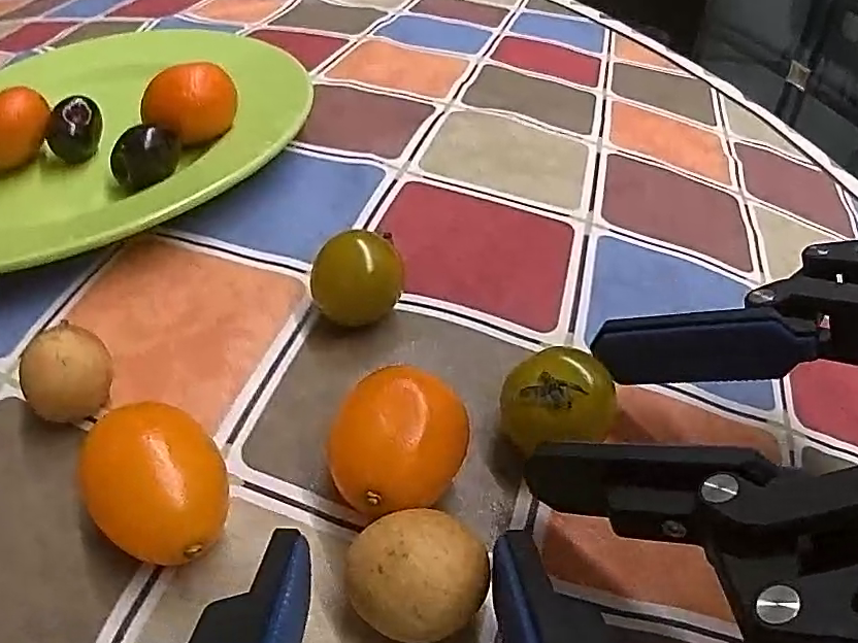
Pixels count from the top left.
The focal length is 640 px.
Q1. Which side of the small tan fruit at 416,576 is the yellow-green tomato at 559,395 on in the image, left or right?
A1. right

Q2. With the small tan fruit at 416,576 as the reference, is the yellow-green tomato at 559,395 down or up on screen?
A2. up

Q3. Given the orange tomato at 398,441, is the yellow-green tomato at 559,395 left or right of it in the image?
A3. right

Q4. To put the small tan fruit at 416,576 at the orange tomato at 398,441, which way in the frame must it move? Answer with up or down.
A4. up

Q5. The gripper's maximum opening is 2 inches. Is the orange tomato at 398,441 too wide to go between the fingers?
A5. no

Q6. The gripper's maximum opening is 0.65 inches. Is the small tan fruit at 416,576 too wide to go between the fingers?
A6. yes

